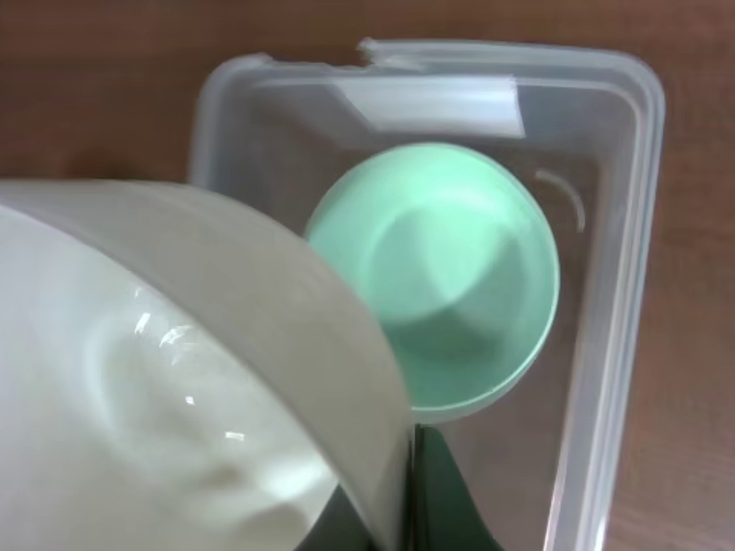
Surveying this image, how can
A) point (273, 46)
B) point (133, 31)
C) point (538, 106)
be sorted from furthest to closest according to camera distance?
point (133, 31) → point (273, 46) → point (538, 106)

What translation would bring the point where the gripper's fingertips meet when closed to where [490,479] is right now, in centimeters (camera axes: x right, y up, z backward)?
(6.4, -7.8, -17.6)

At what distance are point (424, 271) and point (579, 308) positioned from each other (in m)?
0.09

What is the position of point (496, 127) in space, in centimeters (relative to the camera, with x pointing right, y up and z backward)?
(6.1, 6.9, -23.0)

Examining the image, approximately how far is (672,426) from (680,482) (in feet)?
0.09

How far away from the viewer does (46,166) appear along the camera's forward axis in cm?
42.0

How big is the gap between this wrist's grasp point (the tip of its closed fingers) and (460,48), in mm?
153

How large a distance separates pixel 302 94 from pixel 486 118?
8.6 cm

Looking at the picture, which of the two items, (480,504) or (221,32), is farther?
(221,32)

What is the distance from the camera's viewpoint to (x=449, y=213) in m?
0.23

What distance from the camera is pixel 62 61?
415mm

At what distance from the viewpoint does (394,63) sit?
194 millimetres

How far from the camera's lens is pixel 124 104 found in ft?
1.27

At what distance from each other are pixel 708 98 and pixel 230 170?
9.17 inches

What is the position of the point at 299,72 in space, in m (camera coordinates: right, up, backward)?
(-0.029, 0.089, -0.218)

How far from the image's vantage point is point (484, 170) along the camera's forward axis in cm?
21.0

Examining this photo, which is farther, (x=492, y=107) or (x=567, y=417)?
(x=567, y=417)

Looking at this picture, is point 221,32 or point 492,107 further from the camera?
point 221,32

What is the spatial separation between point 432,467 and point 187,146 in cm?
34.0

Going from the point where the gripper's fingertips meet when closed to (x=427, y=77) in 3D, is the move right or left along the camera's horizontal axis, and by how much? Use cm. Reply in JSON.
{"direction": "right", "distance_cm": 2.0}

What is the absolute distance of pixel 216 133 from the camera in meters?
0.23

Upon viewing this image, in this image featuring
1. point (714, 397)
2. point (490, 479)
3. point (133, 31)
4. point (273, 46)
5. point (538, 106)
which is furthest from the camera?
point (133, 31)

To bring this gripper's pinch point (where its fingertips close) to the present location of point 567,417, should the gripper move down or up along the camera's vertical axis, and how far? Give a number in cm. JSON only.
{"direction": "down", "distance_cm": 4.0}

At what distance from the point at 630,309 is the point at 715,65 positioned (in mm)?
156

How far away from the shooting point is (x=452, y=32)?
0.931ft

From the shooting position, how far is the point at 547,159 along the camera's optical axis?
26.1 centimetres

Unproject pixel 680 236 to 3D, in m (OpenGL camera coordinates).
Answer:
(0.154, 0.019, -0.235)
